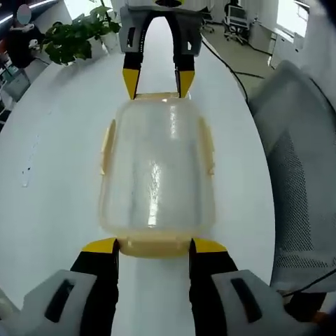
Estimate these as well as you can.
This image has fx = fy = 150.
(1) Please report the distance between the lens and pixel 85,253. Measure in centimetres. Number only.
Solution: 7.4
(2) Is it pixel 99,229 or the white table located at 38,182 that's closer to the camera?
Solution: pixel 99,229
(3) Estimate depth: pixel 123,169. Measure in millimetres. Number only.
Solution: 135
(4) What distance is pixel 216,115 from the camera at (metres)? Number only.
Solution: 0.299
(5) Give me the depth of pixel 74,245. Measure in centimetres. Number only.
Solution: 21.1
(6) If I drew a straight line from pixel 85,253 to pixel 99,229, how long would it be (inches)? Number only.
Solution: 6.7
